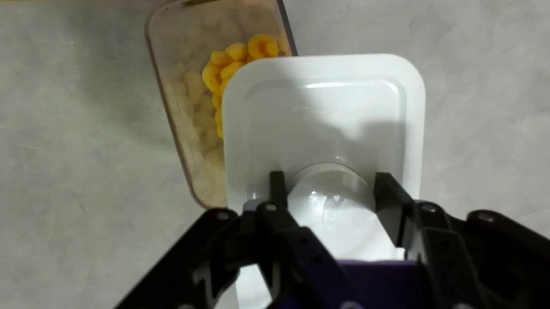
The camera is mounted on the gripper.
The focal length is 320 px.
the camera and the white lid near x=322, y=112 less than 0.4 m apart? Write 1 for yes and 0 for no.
1
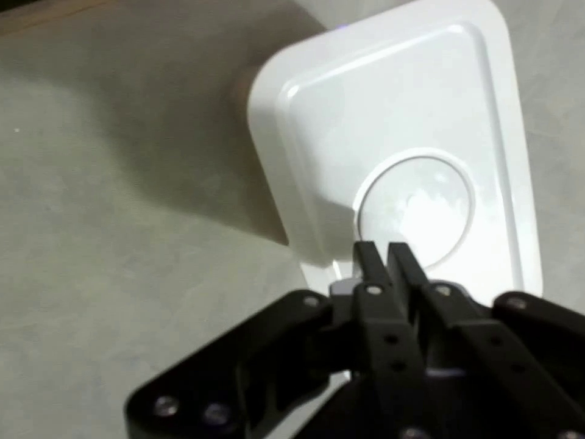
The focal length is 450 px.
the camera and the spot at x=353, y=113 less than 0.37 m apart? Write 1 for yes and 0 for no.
1
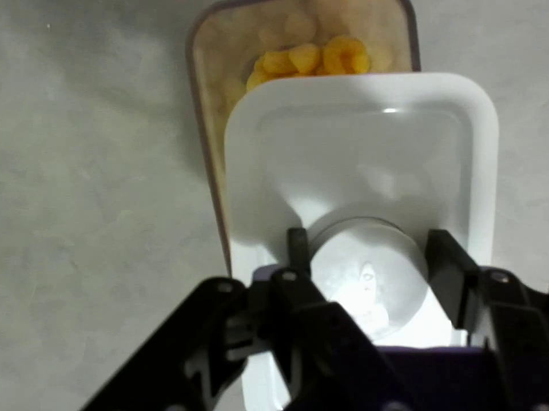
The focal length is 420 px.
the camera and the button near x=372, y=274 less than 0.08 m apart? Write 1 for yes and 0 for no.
0
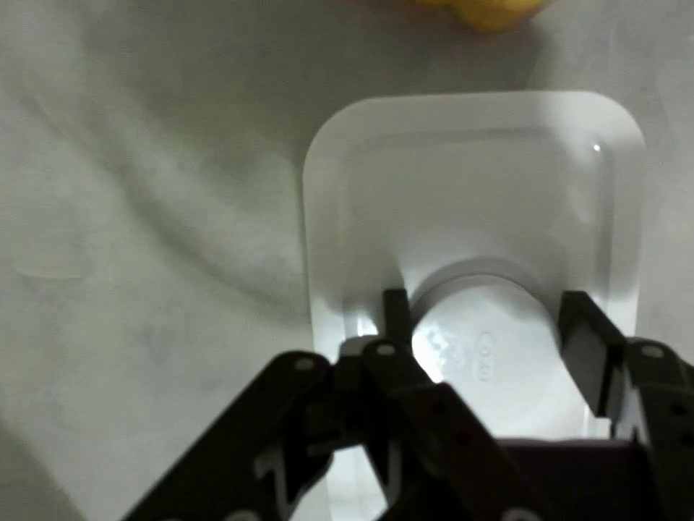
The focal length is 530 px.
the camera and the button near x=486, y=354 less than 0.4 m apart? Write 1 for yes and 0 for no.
1
